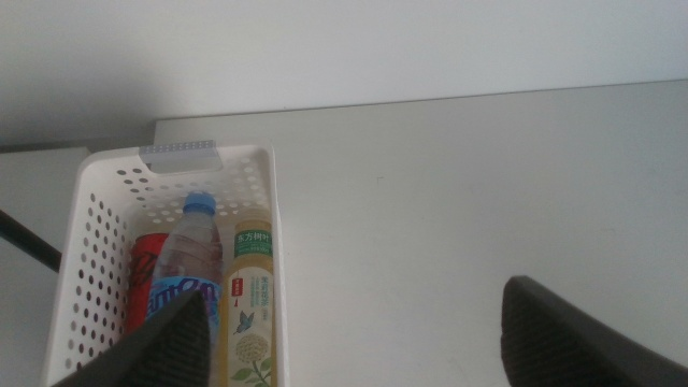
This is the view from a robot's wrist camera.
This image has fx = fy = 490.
**Question:** Is the surface at (x=171, y=242) or the surface at (x=571, y=203) the nearer one?
**Answer:** The surface at (x=171, y=242)

**Question:** Let me know the depth of the surface at (x=645, y=20). (Unit: inches)
**Answer:** 21.8 inches

**Question:** Camera distance of the surface at (x=501, y=169), in inches?
**Answer:** 23.8 inches

**Question:** Can you see whether the surface at (x=186, y=39) or the surface at (x=199, y=132) is farther from the camera?
**Answer:** The surface at (x=199, y=132)

**Question:** How far away does the surface at (x=314, y=243) sit from the point where this was shot, in inches?
**Answer:** 22.3 inches

